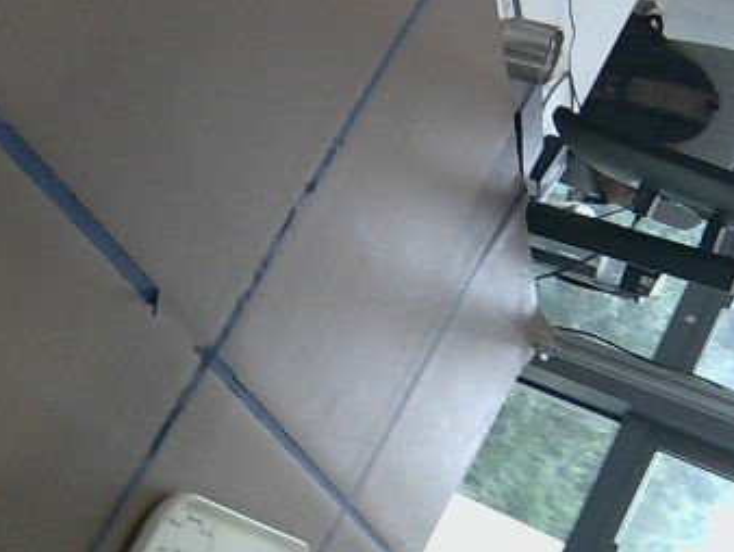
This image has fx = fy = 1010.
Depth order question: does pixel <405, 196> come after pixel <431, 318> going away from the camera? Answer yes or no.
no

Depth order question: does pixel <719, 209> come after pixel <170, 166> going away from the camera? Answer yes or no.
yes

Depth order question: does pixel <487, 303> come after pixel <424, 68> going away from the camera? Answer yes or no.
yes

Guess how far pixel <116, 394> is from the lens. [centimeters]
56.5 cm

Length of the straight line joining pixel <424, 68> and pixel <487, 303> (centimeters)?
44.4 cm

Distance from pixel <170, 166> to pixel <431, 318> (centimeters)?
51.7 cm

